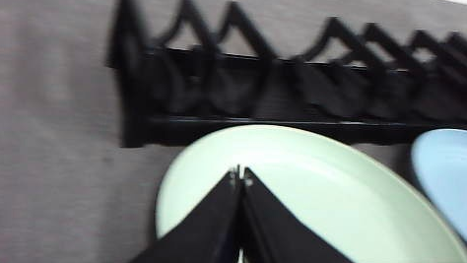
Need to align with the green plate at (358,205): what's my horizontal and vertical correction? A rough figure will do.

9 centimetres right; 12 centimetres down.

